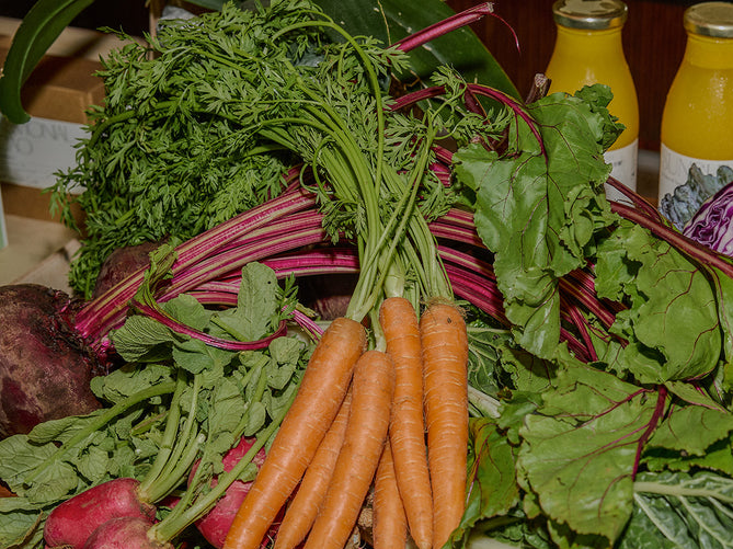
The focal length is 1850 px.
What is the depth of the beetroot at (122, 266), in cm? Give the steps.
Edge pixels: (95, 285), (162, 243)
Physical size ≈ 4.2 cm
Size in the image = √((162 - 95)² + (285 - 243)²) = 79 px
Distance from the camera = focal length · physical size / size in the image = 1850 · 4.2 / 79 = 98.4 cm
